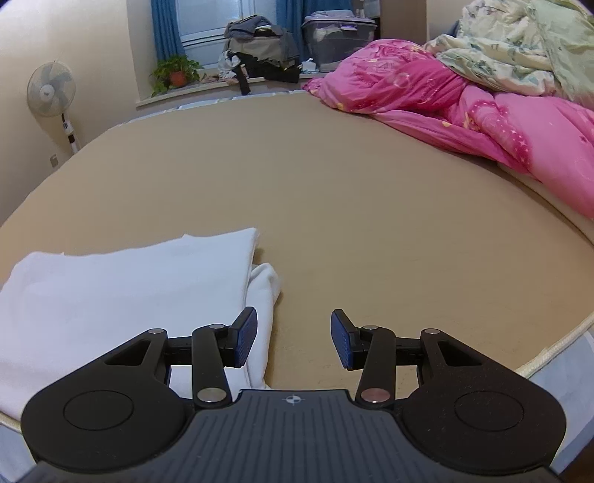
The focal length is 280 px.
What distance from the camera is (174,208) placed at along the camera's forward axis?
47.7 centimetres

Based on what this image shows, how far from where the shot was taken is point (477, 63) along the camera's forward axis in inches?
23.58

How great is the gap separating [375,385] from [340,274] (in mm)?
279

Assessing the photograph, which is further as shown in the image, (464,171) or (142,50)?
(142,50)

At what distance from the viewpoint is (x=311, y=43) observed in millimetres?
1822

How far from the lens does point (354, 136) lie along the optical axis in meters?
0.750

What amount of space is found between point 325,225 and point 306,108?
0.842 m

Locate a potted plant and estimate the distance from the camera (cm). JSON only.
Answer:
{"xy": [176, 71], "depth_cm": 185.5}

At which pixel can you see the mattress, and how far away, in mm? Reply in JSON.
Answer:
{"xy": [371, 204], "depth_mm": 459}

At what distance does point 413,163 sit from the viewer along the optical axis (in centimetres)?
60.2

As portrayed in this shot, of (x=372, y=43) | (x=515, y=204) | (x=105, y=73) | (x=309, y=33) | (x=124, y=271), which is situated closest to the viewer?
(x=124, y=271)

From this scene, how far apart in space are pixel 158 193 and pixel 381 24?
214.8cm

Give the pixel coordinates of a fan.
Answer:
[50, 89]

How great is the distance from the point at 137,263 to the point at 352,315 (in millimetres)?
293

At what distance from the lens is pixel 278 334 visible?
0.275 m

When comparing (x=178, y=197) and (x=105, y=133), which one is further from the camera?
(x=105, y=133)

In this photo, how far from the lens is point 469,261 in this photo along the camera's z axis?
13.59 inches

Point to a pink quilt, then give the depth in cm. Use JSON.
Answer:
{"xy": [464, 100], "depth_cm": 66.9}

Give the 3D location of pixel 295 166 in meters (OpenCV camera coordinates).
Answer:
(-0.004, -0.179, 0.586)

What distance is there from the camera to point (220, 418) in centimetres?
5.0

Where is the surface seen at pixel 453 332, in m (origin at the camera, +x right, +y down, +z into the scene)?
(0.172, 0.091, 0.262)
